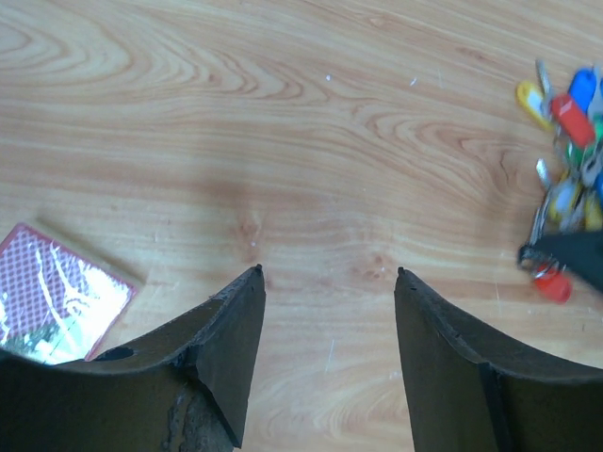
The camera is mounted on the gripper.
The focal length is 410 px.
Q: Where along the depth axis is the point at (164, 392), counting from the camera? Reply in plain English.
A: The point at (164, 392) lies at roughly 6cm from the camera.
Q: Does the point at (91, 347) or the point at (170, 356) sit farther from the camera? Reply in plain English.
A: Of the point at (91, 347) and the point at (170, 356), the camera is farther from the point at (91, 347).
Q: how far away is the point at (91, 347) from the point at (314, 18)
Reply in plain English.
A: The 3D distance between the point at (314, 18) and the point at (91, 347) comes to 23cm.
